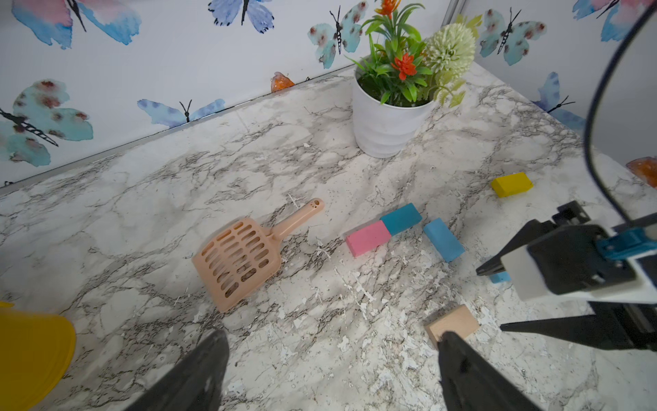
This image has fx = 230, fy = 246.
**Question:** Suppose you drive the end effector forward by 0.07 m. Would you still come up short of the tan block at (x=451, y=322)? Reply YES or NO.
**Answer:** YES

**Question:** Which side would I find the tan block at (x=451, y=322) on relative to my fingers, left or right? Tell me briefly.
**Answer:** Right for the tan block at (x=451, y=322).

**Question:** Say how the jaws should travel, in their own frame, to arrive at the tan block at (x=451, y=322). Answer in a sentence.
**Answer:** You'd move 0.150 m right, 0.161 m down and 0.136 m forward.

